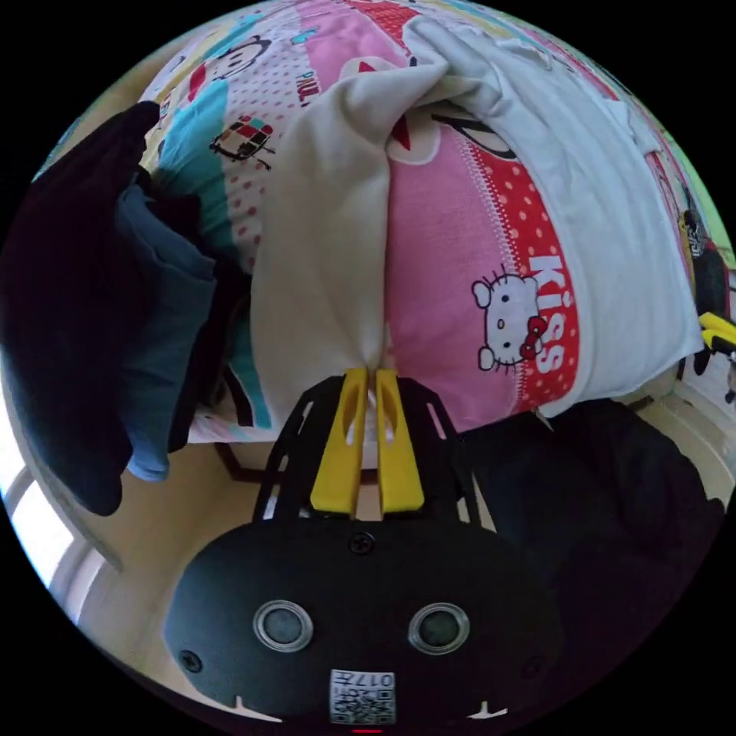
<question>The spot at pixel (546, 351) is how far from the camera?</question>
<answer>I'd estimate 198 mm.</answer>
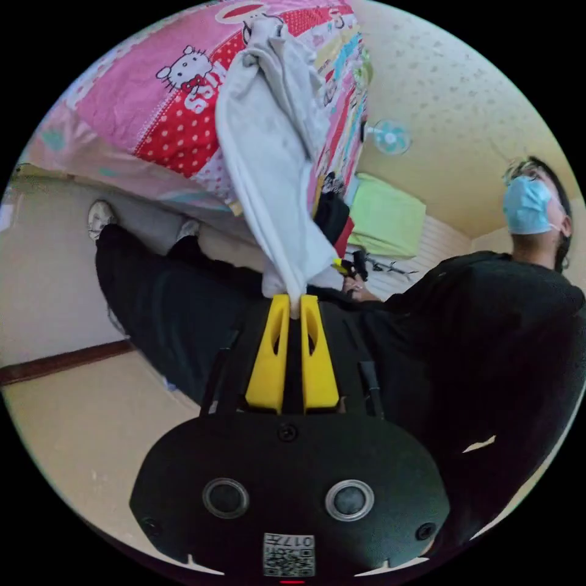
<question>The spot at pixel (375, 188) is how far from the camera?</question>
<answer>I'd estimate 2094 mm.</answer>
